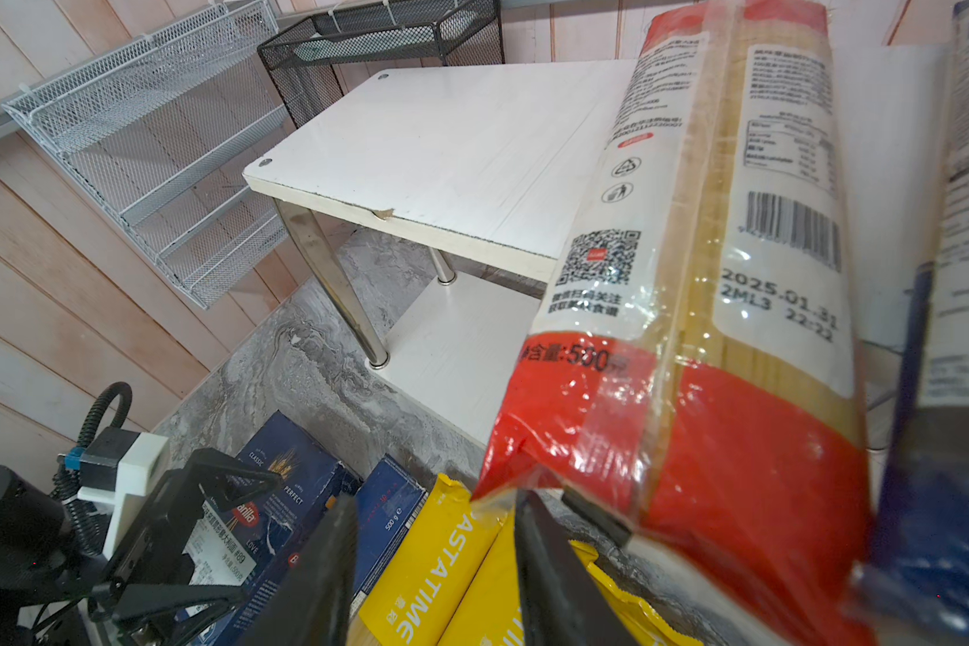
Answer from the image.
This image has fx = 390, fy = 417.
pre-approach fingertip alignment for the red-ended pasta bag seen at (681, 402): 61 mm to the right / 22 mm up
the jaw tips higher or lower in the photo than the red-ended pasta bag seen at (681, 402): lower
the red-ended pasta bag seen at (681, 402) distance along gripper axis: 13 mm
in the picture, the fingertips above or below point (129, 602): above
